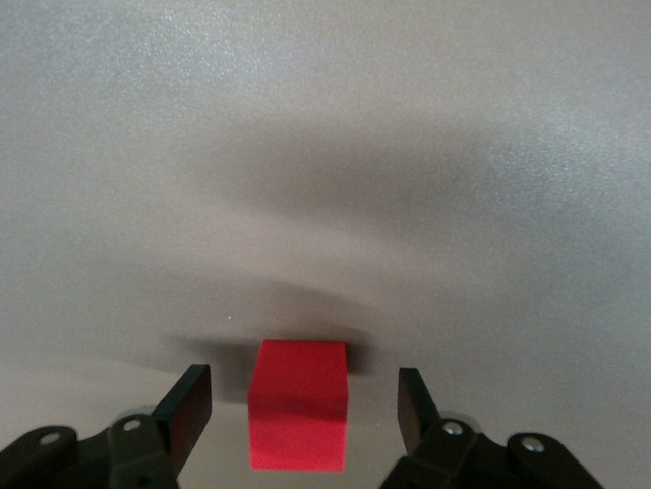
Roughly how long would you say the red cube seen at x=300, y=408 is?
4.6 cm

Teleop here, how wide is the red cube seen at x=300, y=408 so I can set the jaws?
3.3 cm

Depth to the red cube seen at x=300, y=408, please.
13.1 cm

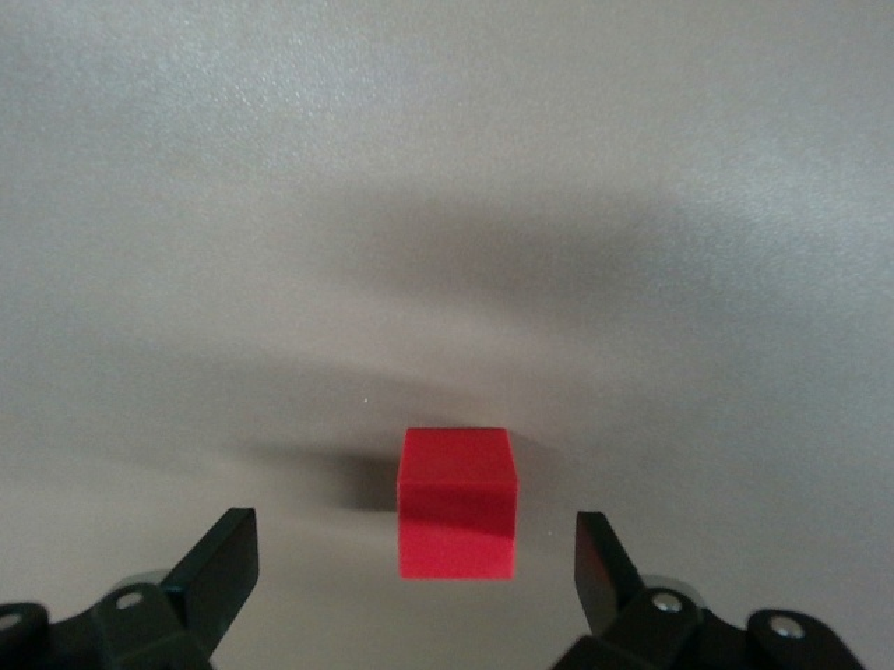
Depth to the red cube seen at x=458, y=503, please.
14.8 cm

